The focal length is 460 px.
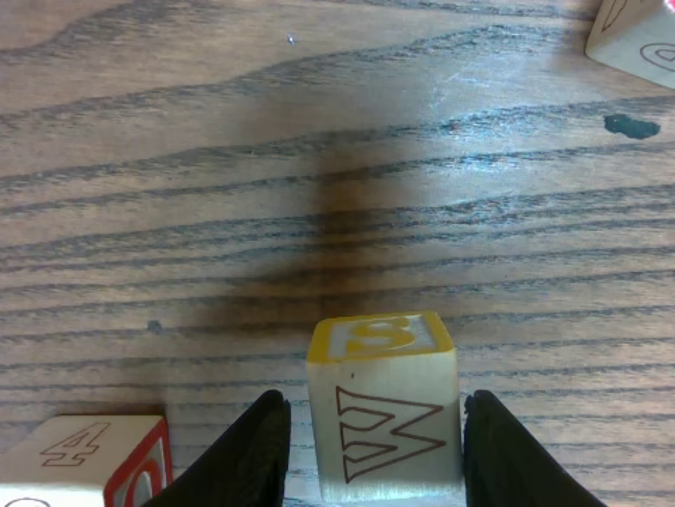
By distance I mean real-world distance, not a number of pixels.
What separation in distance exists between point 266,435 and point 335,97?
0.247ft

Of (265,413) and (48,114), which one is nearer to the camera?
(265,413)

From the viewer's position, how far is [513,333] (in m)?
0.11

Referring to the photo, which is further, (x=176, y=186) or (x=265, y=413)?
(x=176, y=186)

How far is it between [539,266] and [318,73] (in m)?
0.07

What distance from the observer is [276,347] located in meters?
0.12

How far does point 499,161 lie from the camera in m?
0.11

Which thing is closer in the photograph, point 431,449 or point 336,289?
point 431,449

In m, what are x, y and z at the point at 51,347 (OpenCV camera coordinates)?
(-0.074, 0.024, 0.124)

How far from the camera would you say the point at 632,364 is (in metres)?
0.11

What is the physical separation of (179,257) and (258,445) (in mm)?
59

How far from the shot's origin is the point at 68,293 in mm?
122

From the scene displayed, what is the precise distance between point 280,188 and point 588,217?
0.249 ft

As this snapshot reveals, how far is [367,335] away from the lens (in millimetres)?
95

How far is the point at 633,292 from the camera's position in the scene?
10.9cm

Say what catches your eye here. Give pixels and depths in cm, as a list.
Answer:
- wooden block (381, 402): 8.3 cm

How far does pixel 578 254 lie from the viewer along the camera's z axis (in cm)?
10.9

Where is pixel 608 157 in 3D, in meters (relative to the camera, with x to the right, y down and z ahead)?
(0.065, -0.023, 0.105)
